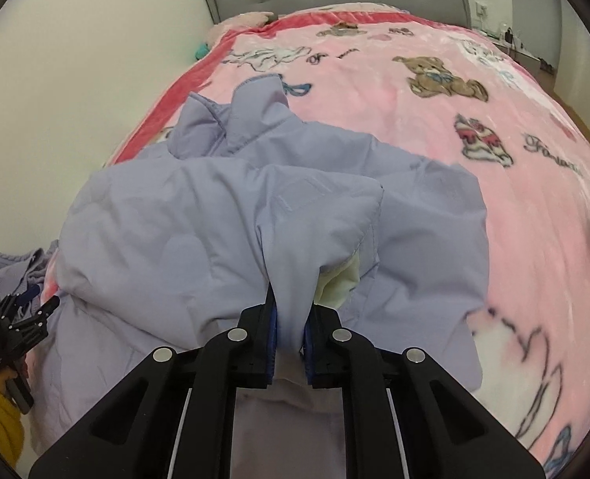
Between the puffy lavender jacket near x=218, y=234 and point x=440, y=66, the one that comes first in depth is the puffy lavender jacket near x=218, y=234.
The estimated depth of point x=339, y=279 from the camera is 0.12 meters.
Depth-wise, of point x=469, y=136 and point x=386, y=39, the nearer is point x=469, y=136.
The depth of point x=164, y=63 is 0.75 meters.
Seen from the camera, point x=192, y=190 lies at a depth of 0.16 meters.
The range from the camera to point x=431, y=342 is 0.13 meters.
